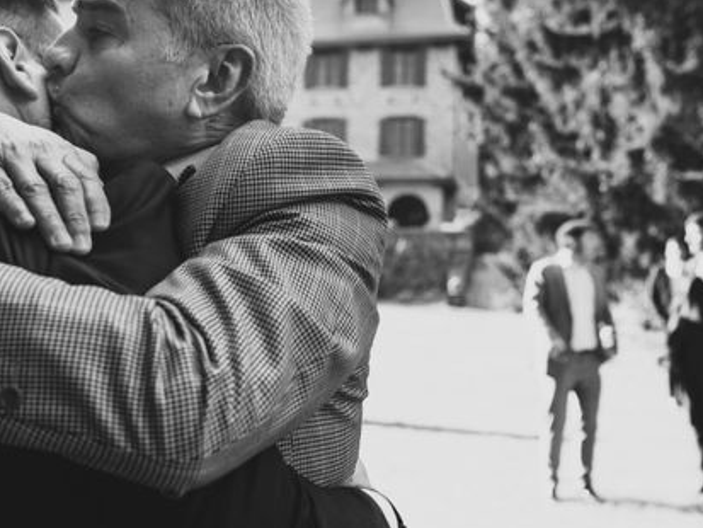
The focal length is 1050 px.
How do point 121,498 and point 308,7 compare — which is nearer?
point 121,498

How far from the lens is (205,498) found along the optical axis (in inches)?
50.4

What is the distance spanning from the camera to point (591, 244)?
908 cm

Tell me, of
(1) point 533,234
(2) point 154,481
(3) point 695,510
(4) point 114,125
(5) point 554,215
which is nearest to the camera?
(2) point 154,481

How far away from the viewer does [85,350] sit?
3.76 feet

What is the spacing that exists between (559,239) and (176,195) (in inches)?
305

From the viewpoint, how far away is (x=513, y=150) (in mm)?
28826

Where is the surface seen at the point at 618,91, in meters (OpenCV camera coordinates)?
(5.76, -3.74, 22.94)

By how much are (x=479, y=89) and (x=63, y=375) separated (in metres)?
29.6

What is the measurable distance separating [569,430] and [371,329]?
36.3 ft

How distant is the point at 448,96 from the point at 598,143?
72.2ft

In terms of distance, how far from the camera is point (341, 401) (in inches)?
62.3

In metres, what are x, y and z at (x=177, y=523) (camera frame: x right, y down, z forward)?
(-0.21, 0.31, 1.27)

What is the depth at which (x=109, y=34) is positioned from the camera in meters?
1.69

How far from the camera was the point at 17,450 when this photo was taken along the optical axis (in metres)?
1.25

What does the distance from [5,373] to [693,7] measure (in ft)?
69.5

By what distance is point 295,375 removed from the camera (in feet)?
4.20

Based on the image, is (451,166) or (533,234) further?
(451,166)

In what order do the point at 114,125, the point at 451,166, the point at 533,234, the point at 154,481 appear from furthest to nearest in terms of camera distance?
1. the point at 451,166
2. the point at 533,234
3. the point at 114,125
4. the point at 154,481

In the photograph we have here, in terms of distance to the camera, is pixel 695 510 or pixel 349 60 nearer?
pixel 695 510

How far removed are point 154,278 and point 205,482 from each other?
281 millimetres

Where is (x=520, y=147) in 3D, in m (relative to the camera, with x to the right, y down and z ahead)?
(4.56, -3.17, 28.74)

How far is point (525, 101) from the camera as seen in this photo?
2854 centimetres
